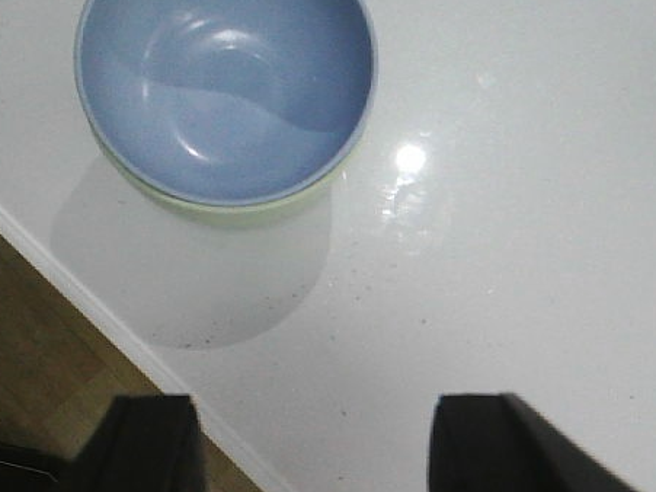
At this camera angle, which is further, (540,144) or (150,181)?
(540,144)

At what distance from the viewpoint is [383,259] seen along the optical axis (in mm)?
367

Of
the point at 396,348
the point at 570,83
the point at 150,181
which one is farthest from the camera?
the point at 570,83

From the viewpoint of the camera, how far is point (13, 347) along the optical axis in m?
1.069

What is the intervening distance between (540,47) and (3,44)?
30.9cm

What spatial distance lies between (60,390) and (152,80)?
81.1 centimetres

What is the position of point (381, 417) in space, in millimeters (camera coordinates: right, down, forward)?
(25, 80, 335)

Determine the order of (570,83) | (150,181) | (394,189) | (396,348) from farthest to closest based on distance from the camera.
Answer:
(570,83) > (394,189) > (396,348) > (150,181)

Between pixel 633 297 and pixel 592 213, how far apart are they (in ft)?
0.161

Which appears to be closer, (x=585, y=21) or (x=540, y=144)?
(x=540, y=144)

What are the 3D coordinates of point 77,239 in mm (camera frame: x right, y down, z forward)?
(-126, -3, 357)

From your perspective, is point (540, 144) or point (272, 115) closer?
point (272, 115)

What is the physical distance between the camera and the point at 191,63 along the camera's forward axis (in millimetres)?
368

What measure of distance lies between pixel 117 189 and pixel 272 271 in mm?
93

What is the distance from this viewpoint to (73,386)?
1.052m

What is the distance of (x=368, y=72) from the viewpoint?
0.330 m

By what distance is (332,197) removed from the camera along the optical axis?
38.0 cm

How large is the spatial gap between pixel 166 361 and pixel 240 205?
0.284 ft

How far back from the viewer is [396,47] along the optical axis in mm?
423

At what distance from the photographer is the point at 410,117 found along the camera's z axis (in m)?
0.405

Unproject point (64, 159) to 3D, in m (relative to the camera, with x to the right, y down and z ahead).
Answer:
(-0.139, -0.046, 0.374)

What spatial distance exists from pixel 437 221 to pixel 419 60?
104mm

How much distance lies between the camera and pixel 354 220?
0.375m
